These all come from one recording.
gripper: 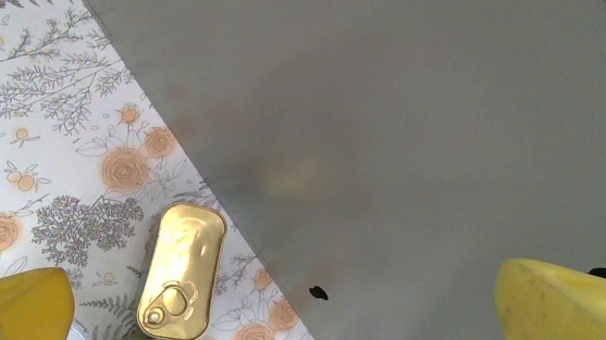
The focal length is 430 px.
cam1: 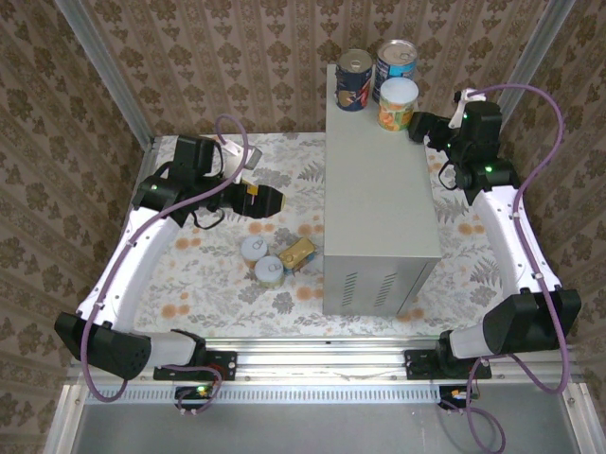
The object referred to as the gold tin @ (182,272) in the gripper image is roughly 0.100 m long.
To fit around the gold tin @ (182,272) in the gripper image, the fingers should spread 0.051 m.
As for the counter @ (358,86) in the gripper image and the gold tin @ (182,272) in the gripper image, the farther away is the gold tin.
